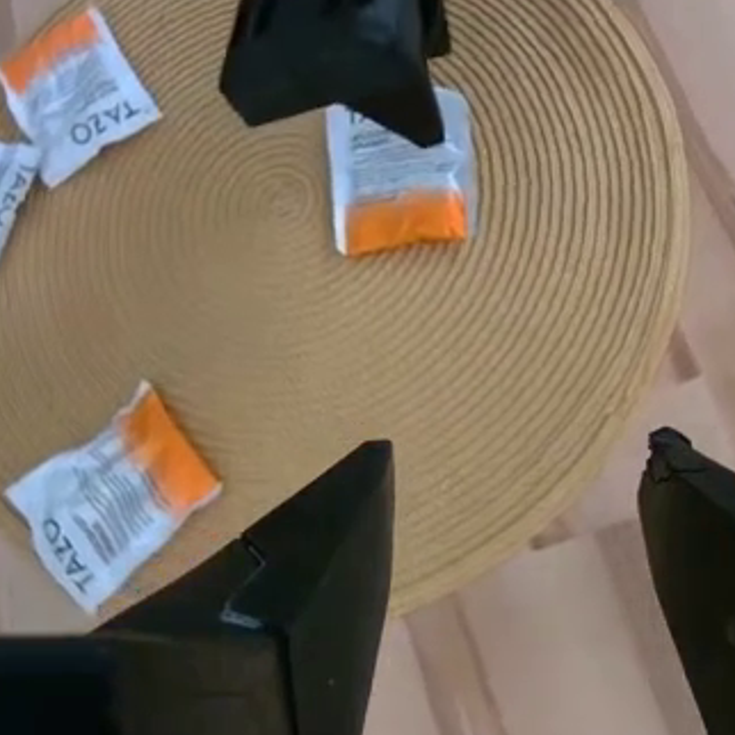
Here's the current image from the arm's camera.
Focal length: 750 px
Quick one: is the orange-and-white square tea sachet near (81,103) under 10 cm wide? yes
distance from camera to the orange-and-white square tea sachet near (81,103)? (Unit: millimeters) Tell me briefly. The orange-and-white square tea sachet near (81,103) lies at roughly 365 mm from the camera.
